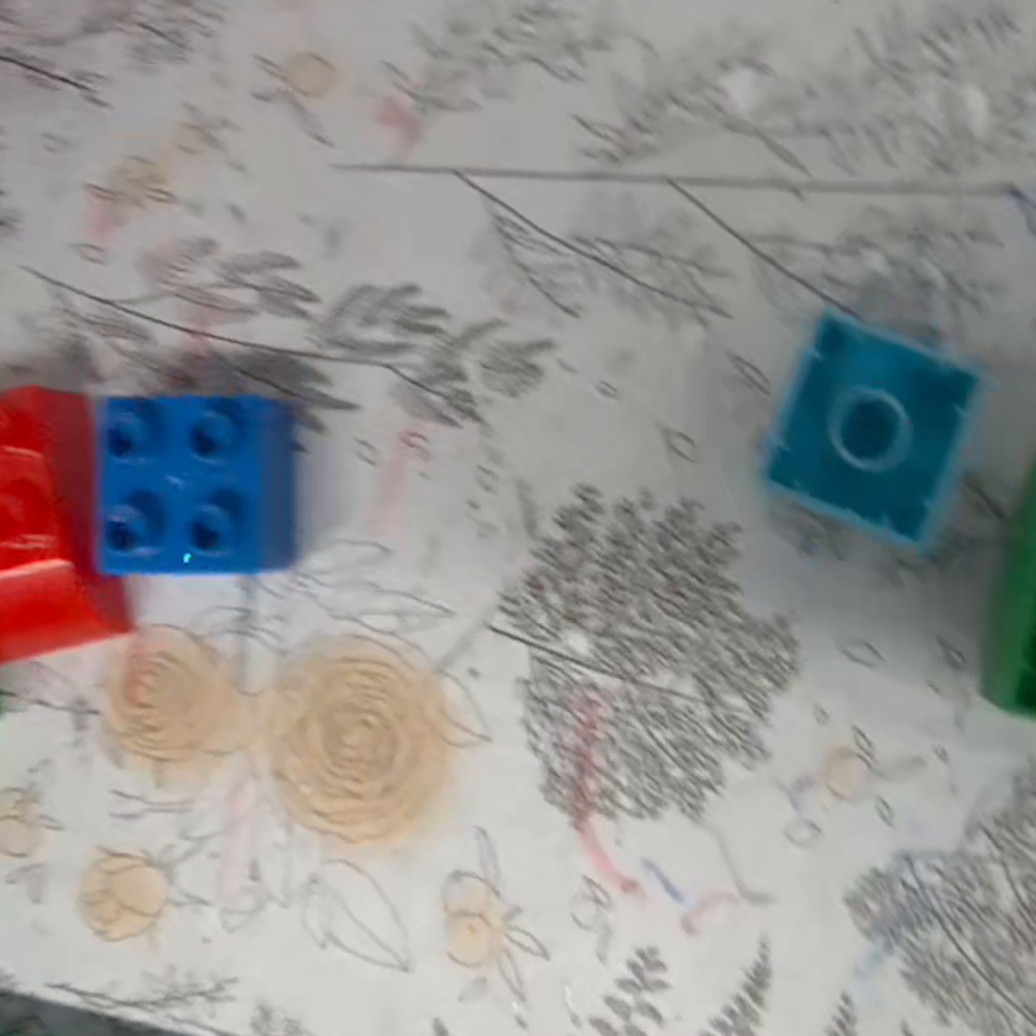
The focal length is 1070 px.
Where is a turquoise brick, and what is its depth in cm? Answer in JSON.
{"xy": [874, 431], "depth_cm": 18.9}
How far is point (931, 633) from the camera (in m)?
0.21
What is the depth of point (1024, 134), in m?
0.21
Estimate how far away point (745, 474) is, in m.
0.21
